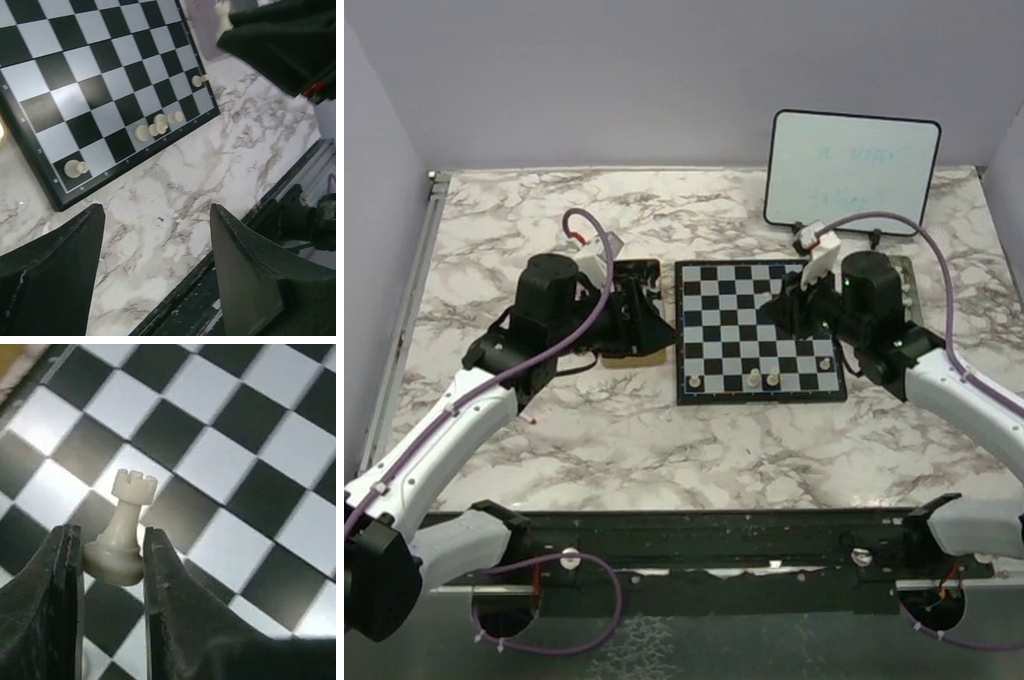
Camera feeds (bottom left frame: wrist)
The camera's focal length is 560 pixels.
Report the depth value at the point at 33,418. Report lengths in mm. 313 millimeters
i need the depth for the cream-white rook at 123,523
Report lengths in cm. 13.8 centimeters
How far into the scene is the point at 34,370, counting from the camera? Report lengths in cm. 31.9 centimeters
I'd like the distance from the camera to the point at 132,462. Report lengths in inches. 11.9 inches
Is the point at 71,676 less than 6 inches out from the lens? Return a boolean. true
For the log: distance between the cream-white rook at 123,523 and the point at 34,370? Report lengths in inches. 8.4 inches
